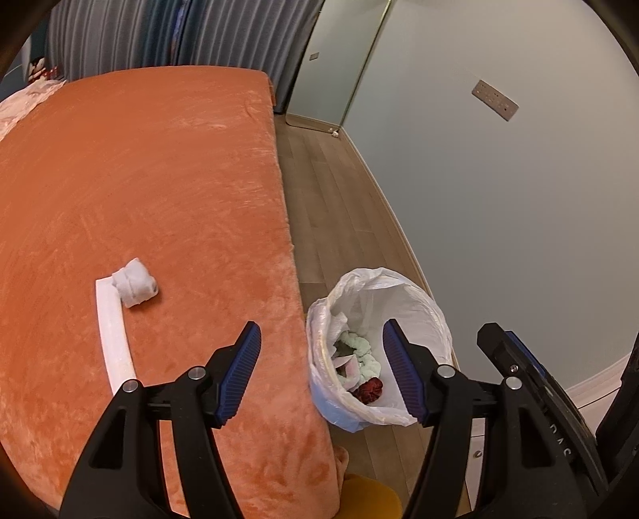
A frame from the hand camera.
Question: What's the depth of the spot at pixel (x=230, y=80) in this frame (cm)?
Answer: approx. 83.5 centimetres

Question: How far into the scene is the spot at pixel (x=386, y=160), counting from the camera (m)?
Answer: approx. 1.388 metres

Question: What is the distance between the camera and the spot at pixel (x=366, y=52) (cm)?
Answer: approx. 140.5 centimetres

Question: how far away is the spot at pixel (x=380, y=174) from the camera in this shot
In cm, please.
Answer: approx. 144.5 centimetres

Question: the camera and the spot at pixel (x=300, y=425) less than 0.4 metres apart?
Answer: yep

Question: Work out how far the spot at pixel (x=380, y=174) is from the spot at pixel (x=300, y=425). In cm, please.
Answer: approx. 145.6 centimetres

